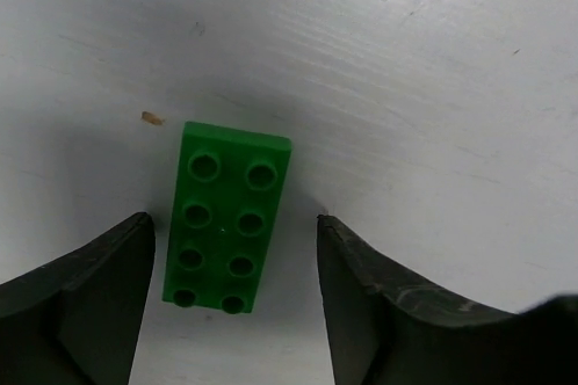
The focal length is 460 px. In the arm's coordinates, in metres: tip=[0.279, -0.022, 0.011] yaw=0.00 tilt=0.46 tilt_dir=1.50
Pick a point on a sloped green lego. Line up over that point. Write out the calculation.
Sloped green lego: pixel (231, 169)
Where the gripper would land: (233, 224)
Offset right in the picture: about 0.000 m
Offset up in the picture: about 0.024 m
Picture right, in the arm's axes = (cos(yaw), sin(yaw)) = (cos(0.00), sin(0.00)) = (1.000, 0.000)
Picture up, in the arm's axes = (-sin(yaw), cos(yaw)) = (0.000, 1.000)
Move = offset right * picture right + offset up * picture up = 0.000 * (1.000, 0.000) + 0.024 * (0.000, 1.000) = (0.000, 0.024) m
Goal = tip + move = (0.279, -0.022) + (0.000, 0.024) = (0.279, 0.002) m
Length of the move = sqrt(0.000^2 + 0.024^2) = 0.024 m
Lined up before moving (within 0.02 m)? 0.024 >= 0.02, so no
